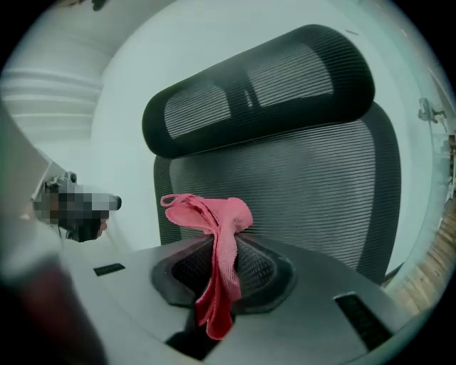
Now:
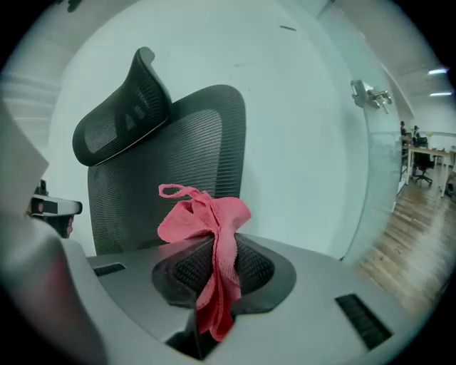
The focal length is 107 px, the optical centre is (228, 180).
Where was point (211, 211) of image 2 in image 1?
moved
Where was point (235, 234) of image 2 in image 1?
on the gripper
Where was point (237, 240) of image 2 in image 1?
on the gripper
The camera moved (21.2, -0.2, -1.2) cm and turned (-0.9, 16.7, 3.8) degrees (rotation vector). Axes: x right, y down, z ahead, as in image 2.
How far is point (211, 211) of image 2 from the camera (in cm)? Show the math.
Same point in image 1: it moved, so can't triangulate
Depth ≈ 10.4 cm
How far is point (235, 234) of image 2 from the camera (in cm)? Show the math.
Same point in image 1: it moves with the camera, so can't triangulate
Depth ≈ 9.4 cm
